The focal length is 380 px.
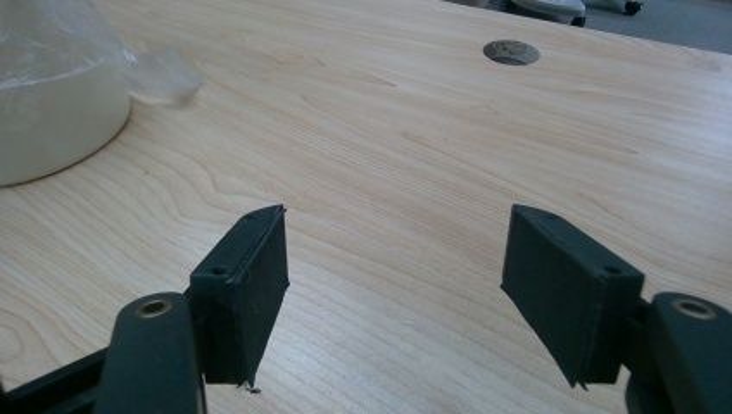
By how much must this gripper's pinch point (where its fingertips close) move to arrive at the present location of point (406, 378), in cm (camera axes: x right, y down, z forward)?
(0.8, 6.5, 4.2)

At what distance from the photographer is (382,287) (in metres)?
0.183

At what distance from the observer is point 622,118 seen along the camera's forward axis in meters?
0.265

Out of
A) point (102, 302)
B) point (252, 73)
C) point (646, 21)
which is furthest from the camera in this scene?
point (646, 21)

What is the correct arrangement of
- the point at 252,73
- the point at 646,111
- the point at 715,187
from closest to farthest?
the point at 715,187
the point at 646,111
the point at 252,73

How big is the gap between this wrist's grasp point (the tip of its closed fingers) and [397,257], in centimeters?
8.4

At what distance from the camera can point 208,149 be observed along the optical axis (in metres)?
0.258

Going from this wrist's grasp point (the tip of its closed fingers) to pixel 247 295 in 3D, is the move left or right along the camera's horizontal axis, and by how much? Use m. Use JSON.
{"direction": "left", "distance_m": 0.032}

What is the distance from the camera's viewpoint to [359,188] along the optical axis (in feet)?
0.746

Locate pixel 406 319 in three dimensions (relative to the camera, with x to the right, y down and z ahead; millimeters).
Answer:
(19, 52, 171)

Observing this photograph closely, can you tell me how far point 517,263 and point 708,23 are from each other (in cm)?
224.2

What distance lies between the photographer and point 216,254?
76mm

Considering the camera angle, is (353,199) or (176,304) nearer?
(176,304)

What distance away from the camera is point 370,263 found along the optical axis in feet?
0.631

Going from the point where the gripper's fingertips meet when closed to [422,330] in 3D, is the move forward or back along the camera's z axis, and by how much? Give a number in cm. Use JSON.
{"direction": "forward", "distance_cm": 5.5}

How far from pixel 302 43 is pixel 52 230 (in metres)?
0.254

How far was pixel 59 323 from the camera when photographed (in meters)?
0.176

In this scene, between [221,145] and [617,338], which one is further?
[221,145]

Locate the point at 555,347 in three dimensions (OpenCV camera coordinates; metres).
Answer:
(0.041, 0.031, 0.082)

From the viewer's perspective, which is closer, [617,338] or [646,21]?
[617,338]

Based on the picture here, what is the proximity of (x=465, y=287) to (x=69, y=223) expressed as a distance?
0.225m

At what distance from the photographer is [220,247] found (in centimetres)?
7.9

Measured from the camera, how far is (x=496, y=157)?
0.793 ft

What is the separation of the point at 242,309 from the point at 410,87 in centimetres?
26.5

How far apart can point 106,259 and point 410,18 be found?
351 millimetres

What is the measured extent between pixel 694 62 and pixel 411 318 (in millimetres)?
340

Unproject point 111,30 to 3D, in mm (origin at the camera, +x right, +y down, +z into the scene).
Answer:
(-169, -118, 248)
